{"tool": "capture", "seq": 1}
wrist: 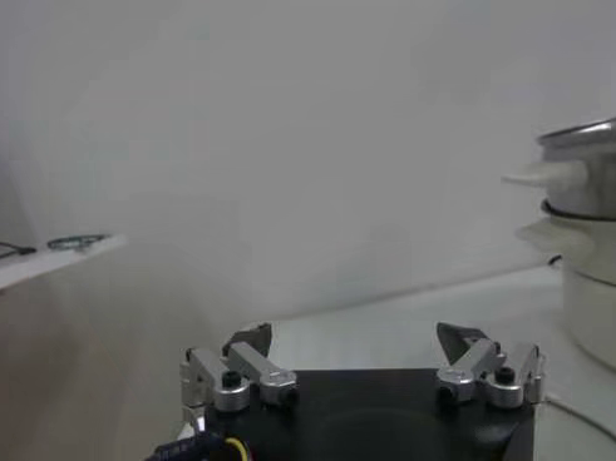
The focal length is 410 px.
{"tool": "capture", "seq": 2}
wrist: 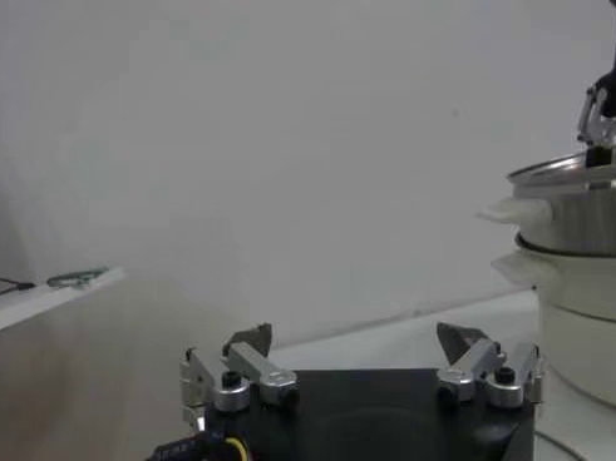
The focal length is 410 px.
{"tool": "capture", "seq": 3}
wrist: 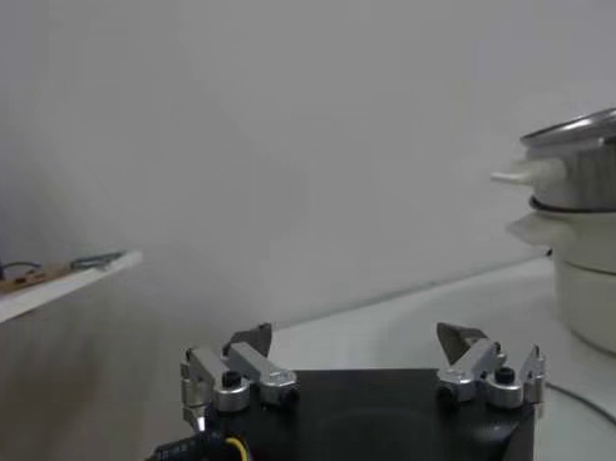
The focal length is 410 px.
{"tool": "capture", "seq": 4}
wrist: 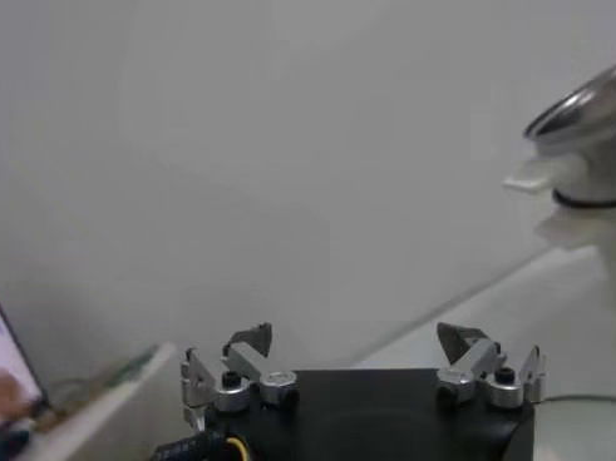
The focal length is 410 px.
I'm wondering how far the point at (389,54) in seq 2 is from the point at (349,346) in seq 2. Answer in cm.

48.0 cm.

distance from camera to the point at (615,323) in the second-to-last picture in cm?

35.4 cm.

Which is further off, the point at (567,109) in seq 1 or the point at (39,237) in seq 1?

The point at (39,237) in seq 1.

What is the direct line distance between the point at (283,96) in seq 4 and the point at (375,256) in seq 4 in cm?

30.2 cm.

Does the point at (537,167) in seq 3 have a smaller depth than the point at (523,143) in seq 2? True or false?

True.

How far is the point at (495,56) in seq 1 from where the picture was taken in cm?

62.5 cm.

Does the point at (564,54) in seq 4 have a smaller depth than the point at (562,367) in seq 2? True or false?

False.

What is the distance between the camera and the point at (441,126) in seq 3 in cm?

68.1 cm.

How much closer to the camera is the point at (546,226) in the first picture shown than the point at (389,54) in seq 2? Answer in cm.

29.1 cm.

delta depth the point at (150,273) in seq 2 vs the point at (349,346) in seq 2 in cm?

12.2 cm.

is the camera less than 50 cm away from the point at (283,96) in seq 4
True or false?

False.

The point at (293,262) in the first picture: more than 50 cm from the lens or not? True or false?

True.

